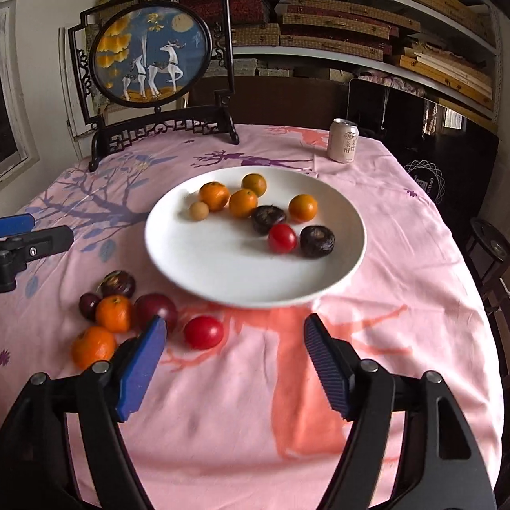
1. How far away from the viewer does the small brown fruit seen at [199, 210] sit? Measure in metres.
0.298 m
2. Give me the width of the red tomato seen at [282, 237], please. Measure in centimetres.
2.9 cm
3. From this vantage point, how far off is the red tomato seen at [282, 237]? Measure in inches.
9.7 in
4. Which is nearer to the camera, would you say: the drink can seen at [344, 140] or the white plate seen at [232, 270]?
the white plate
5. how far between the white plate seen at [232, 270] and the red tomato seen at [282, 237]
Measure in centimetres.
6.1 cm
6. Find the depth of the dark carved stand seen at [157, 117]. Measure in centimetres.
52.3 cm
